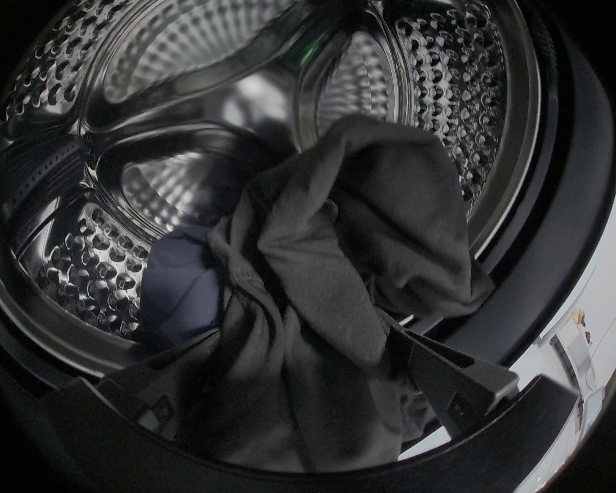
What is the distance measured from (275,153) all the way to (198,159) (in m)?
0.097

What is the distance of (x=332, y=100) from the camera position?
0.583 ft

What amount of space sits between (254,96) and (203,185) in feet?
0.417

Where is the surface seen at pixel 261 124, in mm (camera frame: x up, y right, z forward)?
(140, -53, 163)

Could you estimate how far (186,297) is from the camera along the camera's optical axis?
0.087m

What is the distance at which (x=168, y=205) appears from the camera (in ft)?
0.651

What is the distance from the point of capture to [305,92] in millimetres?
149

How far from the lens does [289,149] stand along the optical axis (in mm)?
190

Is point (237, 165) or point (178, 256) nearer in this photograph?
point (178, 256)

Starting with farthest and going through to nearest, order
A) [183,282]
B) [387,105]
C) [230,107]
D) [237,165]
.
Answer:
[387,105]
[237,165]
[230,107]
[183,282]

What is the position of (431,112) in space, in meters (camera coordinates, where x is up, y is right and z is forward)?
(0.213, 0.197, 0.183)

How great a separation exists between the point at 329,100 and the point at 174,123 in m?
0.191

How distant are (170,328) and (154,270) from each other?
4.9cm

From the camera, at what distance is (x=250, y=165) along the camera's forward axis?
7.55 inches

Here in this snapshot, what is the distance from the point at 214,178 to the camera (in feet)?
0.628

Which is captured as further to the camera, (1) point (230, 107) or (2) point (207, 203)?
(2) point (207, 203)

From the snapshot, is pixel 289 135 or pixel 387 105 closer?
pixel 289 135

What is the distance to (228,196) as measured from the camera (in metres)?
0.211

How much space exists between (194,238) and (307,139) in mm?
170

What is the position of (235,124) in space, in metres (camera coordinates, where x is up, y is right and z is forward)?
(0.138, -0.082, 0.155)

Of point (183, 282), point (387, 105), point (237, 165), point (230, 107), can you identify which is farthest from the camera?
point (387, 105)

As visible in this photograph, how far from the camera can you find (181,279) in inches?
3.82

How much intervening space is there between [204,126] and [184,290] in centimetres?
17.7
